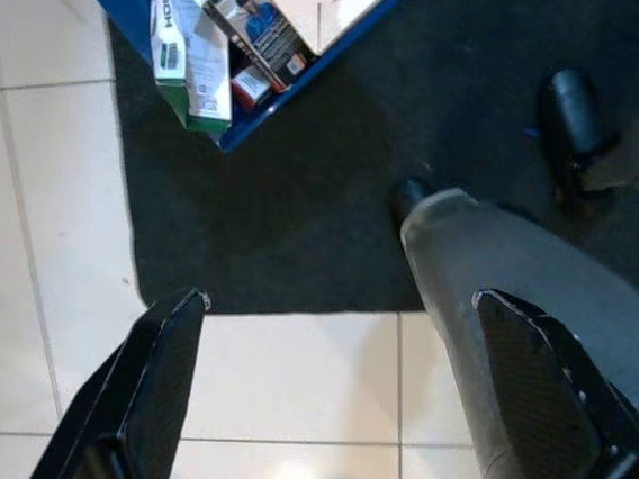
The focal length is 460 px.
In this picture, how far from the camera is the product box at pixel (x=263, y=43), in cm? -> 46.5 centimeters
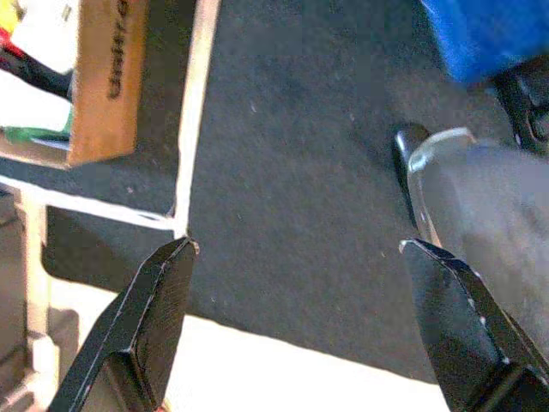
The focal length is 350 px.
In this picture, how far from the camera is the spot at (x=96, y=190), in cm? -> 71.4 centimeters
